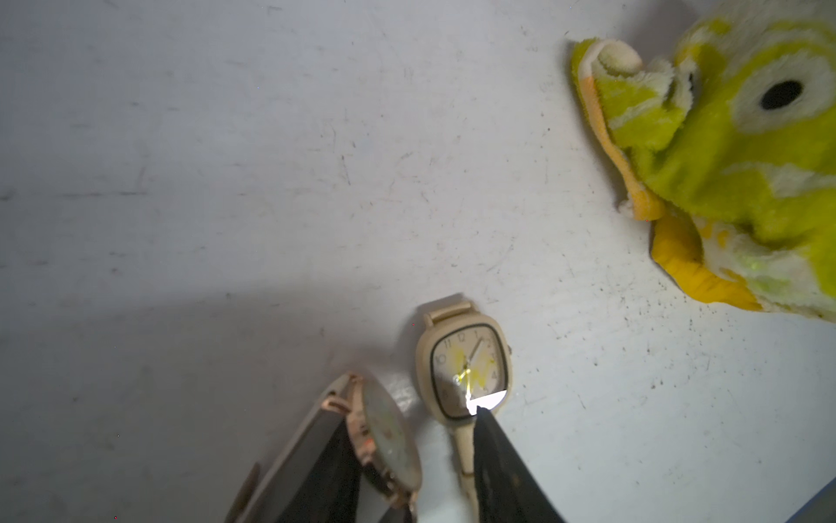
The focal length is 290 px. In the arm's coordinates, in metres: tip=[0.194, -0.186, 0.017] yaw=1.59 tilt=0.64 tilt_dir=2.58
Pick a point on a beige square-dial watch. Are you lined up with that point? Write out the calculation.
Beige square-dial watch: at (466, 371)
Going straight down, the gripper lands at: (407, 410)
Error right in the image ≈ 0.018 m
Error up in the image ≈ 0.014 m
Image right, in the arm's axes = (cos(yaw), sin(yaw)) = (cos(1.59), sin(1.59)) = (-0.019, 1.000)
Image up, in the arm's axes = (-sin(yaw), cos(yaw)) = (-1.000, -0.019)
Move = error right · image right + error up · image up = 0.018 · (-0.019, 1.000) + 0.014 · (-1.000, -0.019) = (-0.014, 0.018) m
Goal = tip + move = (0.194, -0.186) + (-0.014, 0.018) = (0.180, -0.168) m
Length of the move = √((-0.014)² + 0.018²) = 0.023 m
Lined up (within 0.02 m)? 0.023 ≥ 0.02, so no
